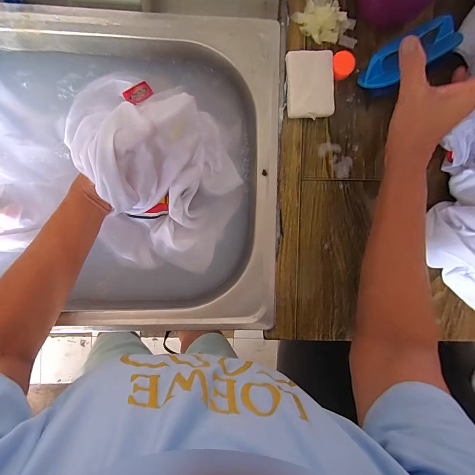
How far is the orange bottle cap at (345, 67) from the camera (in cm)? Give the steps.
Edges: (342, 50), (342, 79)
Real span ≈ 3.9 cm
Apparent span = 79 − 50 = 29 px
Focal length ≈ 290 px
Distance from the camera = focal length × real span / apparent span = 290 × 3.9 / 29 = 39.0 cm
